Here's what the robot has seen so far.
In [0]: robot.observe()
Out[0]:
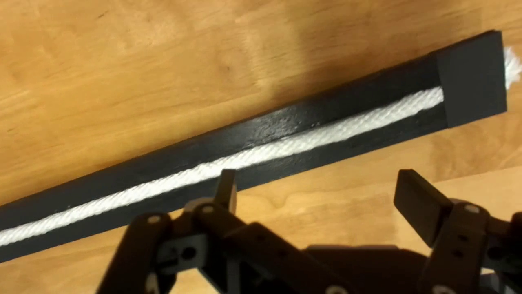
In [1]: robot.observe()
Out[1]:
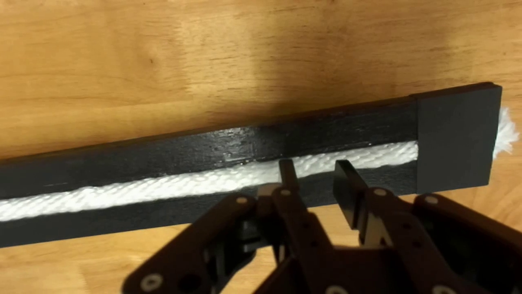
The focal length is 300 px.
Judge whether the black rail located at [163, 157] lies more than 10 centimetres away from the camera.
yes

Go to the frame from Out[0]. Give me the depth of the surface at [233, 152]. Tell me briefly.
Its depth is about 29.5 centimetres.

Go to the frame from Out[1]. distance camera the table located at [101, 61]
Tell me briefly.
Estimated at 23.4 centimetres.

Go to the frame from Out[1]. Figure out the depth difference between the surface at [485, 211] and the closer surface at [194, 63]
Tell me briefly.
Looks like 4.2 centimetres.

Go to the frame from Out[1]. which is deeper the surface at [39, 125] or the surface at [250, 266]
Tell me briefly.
I'd go with the surface at [250, 266].

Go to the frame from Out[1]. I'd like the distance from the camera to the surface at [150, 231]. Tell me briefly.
29.4 centimetres or so.

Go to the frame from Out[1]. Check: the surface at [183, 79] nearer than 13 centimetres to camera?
no

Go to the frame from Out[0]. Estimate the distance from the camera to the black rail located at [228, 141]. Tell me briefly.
That's 29.1 centimetres.

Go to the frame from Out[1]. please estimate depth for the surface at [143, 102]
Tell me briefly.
24.5 centimetres from the camera.

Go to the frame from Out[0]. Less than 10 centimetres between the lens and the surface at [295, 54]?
no

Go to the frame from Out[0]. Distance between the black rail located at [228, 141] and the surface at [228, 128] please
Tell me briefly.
Best guess: 1.3 centimetres.

